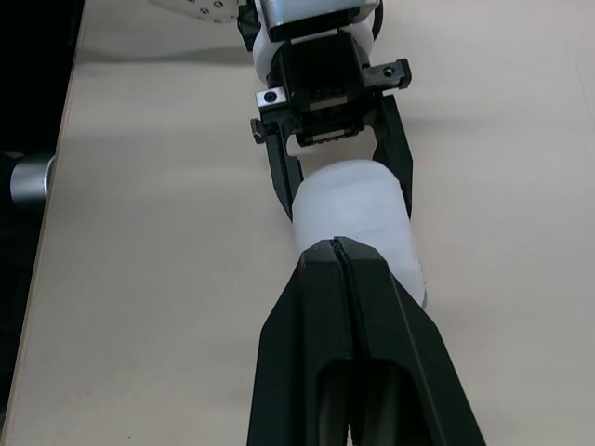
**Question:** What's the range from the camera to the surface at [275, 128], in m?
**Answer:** around 0.177 metres

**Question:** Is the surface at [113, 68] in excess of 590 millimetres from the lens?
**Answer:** no

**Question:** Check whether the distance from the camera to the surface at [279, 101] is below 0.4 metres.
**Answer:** yes

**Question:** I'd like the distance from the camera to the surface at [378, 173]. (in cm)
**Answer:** around 14.0 centimetres

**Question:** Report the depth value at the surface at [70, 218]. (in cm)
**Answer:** around 23.7 centimetres

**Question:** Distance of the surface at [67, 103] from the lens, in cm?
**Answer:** around 26.3 centimetres

